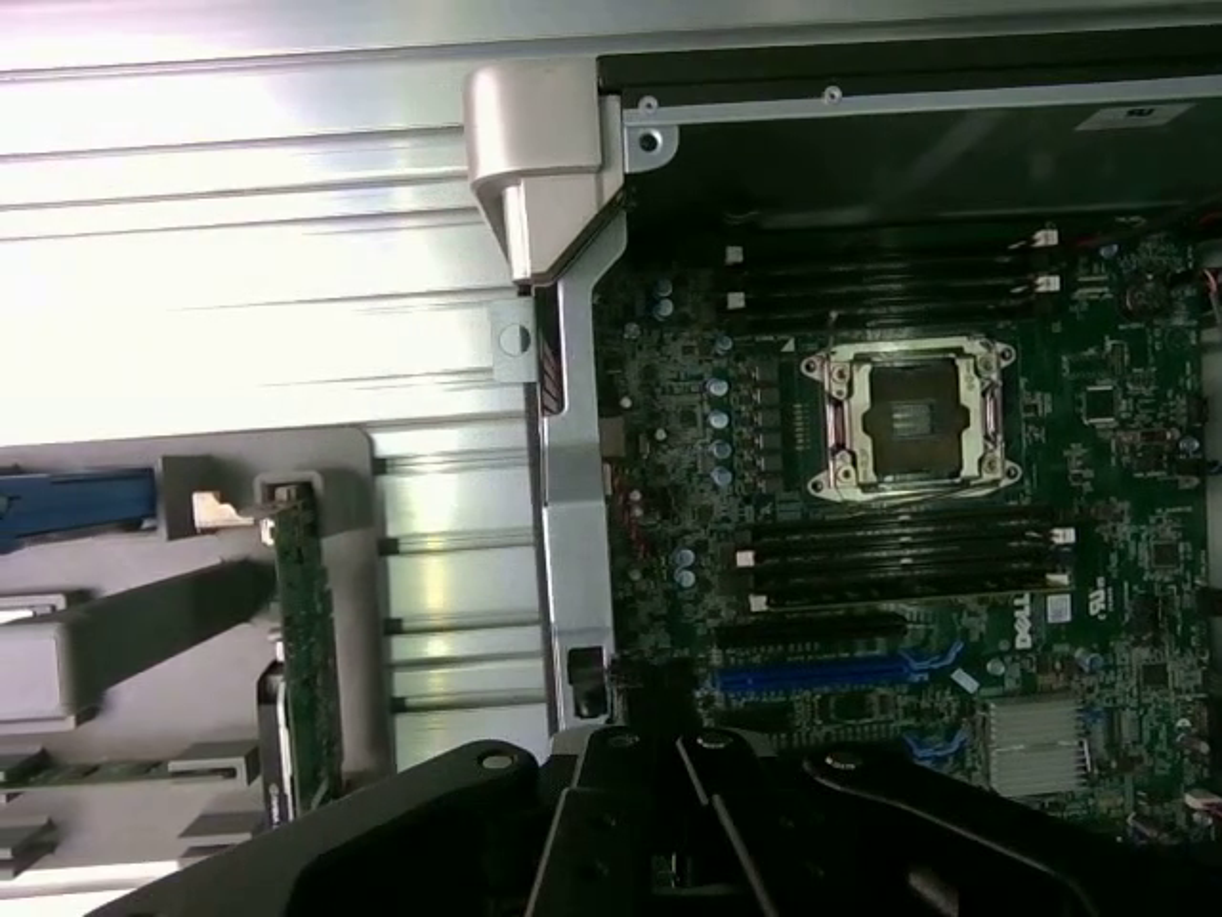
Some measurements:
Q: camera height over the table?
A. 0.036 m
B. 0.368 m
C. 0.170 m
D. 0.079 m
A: B
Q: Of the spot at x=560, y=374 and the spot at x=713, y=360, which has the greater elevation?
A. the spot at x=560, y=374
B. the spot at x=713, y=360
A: A
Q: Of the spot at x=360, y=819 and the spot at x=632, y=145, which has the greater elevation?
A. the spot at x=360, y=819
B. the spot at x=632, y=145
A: A
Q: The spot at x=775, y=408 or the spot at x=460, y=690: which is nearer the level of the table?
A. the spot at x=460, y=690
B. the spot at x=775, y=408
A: A
